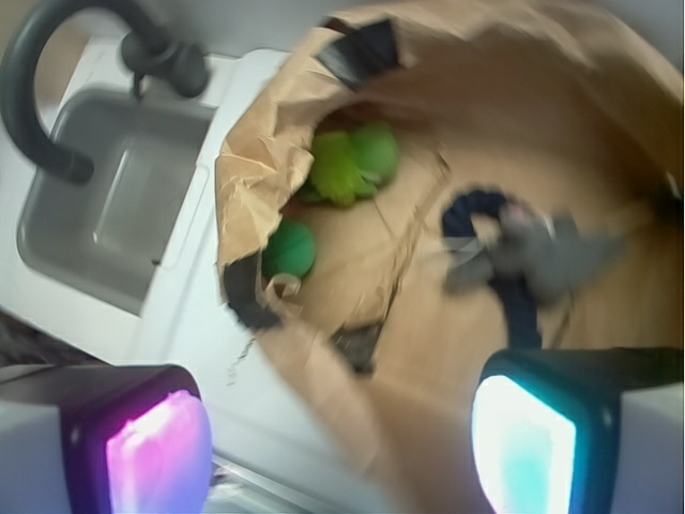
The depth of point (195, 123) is 30.3 cm.
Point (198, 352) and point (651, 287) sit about 30.6 cm from each other.
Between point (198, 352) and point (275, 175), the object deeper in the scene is point (198, 352).
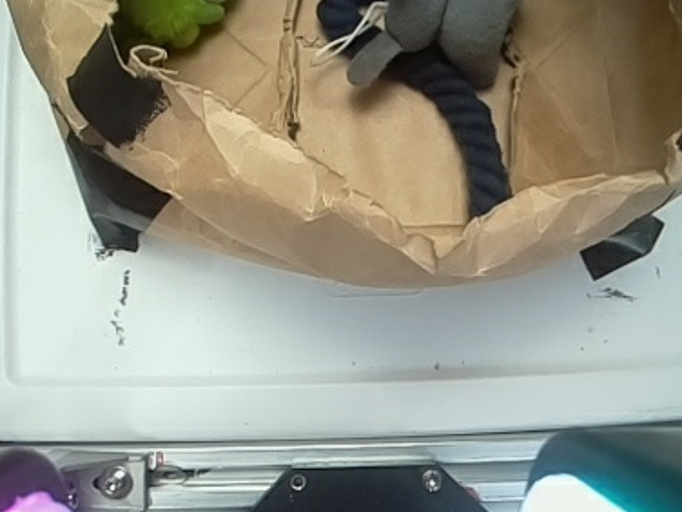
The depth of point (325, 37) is 29.5 cm.
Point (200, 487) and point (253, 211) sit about 16.3 cm from each other.
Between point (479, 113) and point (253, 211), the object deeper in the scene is point (479, 113).
